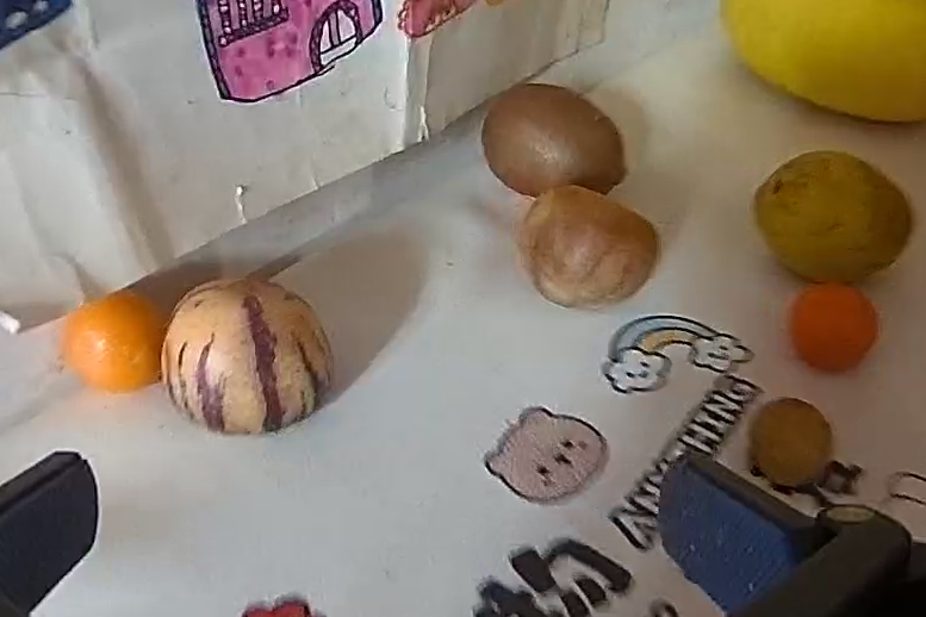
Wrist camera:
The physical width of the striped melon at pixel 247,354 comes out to 51 millimeters.
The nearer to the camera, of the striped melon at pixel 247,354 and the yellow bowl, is the striped melon.
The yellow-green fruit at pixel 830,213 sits 311 millimeters from the camera.
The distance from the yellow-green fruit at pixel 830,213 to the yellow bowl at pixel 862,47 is 163 millimeters.
